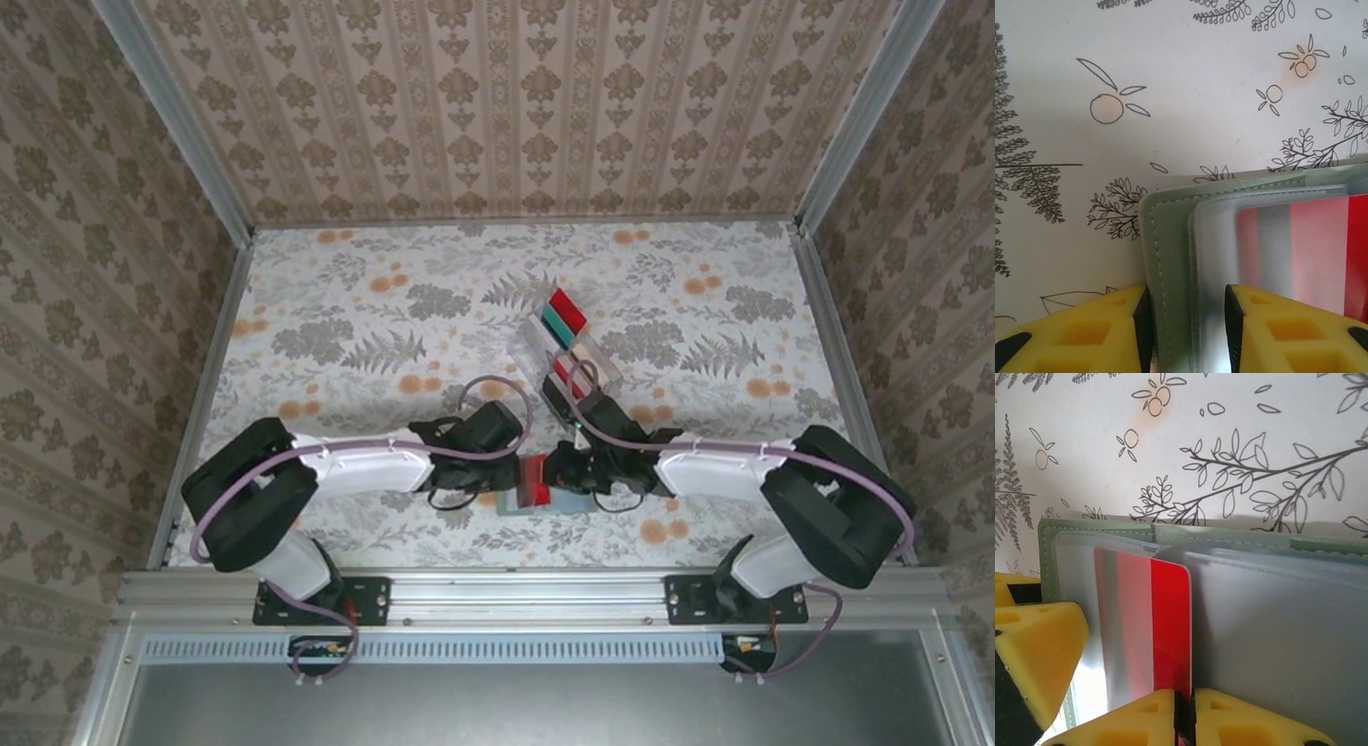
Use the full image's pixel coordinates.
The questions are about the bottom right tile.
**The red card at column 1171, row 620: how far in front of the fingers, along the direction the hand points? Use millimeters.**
About 12 millimeters

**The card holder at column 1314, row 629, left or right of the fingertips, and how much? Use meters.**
Right 0.030 meters

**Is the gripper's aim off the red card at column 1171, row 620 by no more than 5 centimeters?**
Yes

